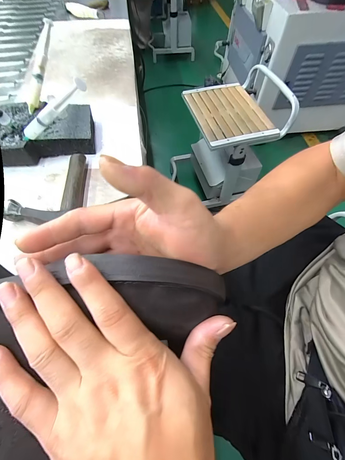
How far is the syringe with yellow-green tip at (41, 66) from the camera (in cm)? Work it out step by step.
Edges: (47, 18), (30, 114)
Physical size ≈ 16.2 cm
Size in pixels = √((47 − 30)² + (114 − 18)²) = 97 px
Focal length ≈ 220 px
Depth = focal length × physical size / size in pixels = 220 × 16.2 / 97 = 36.7 cm
